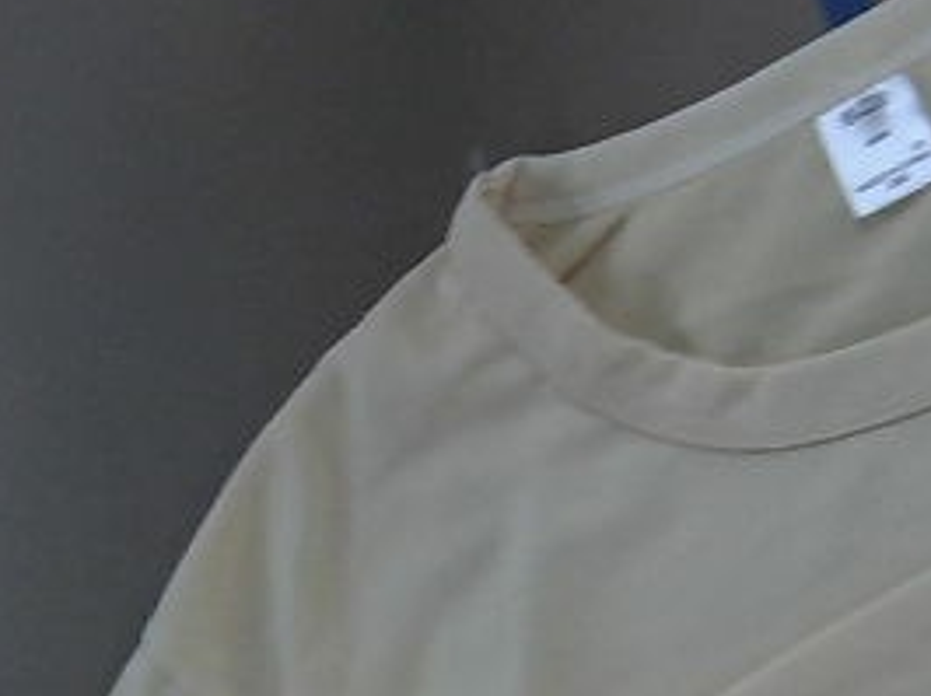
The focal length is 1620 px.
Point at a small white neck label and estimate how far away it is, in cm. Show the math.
Location: (876, 138)
Opposite edges: (855, 94), (905, 194)
Span in pixels = sqrt((905 - 855)**2 + (194 - 94)**2) = 112 px
True span ~ 2.5 cm
Depth = focal length * true span / span in pixels = 1620 * 2.5 / 112 = 36.2 cm
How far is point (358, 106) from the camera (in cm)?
39.7
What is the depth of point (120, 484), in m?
0.416
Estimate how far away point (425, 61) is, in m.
0.390
